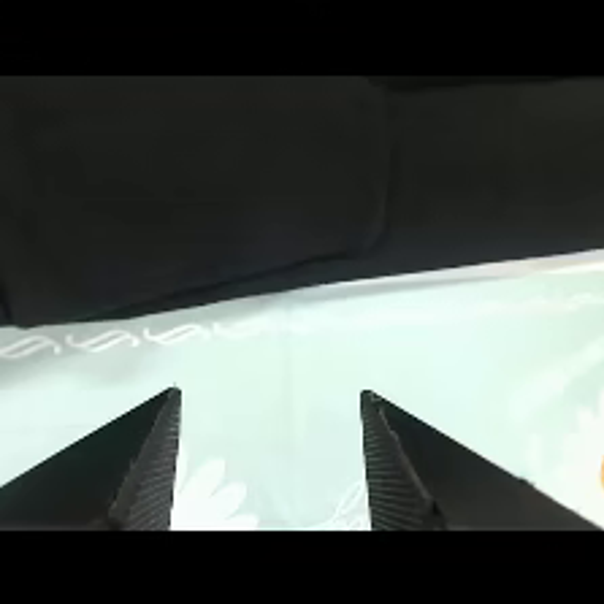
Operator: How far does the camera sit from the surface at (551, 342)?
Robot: Roughly 0.396 meters
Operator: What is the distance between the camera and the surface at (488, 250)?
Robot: Roughly 0.361 meters
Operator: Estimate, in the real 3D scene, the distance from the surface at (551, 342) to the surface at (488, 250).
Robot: Roughly 0.079 meters
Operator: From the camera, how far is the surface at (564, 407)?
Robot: Roughly 0.406 meters
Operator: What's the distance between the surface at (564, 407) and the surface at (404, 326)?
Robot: Roughly 0.128 meters
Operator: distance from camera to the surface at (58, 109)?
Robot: Roughly 0.275 meters
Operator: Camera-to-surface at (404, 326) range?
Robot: Roughly 0.358 meters
